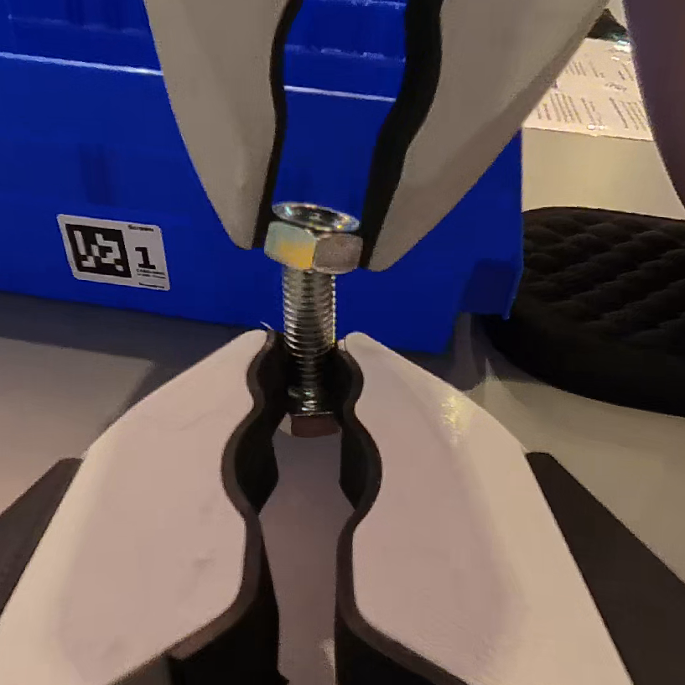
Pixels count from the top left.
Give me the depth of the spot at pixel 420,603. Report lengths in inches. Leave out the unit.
2.8
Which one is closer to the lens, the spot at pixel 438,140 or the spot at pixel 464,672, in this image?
spot at pixel 464,672
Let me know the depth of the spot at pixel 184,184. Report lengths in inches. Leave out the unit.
9.1
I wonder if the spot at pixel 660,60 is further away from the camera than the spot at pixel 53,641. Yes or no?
yes
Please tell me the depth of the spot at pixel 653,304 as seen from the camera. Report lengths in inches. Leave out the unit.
11.1
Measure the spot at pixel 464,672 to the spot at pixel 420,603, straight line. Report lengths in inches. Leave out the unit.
0.4
